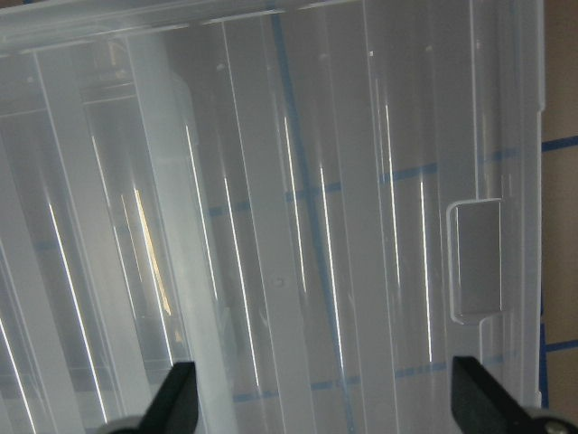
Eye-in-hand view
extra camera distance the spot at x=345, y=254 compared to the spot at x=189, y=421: 20.9cm
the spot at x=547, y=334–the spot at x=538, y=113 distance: 33.8cm
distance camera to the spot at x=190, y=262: 34.4cm
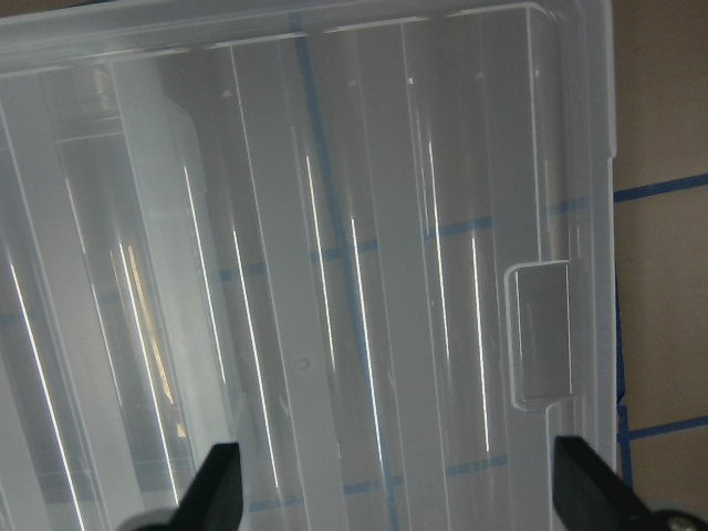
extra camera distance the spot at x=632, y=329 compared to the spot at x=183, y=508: 37.5cm
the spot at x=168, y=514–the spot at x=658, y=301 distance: 45.5cm
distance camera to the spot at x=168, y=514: 35.9cm
